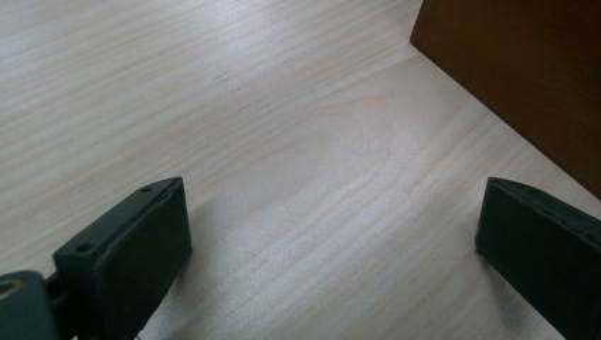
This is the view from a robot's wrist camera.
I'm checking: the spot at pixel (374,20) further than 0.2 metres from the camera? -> nope
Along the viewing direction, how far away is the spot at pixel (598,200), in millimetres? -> 110
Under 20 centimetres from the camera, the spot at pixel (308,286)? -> yep
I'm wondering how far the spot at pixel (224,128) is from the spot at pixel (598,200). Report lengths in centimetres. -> 14.1
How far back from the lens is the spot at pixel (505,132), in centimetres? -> 12.1
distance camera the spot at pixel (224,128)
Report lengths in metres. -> 0.123
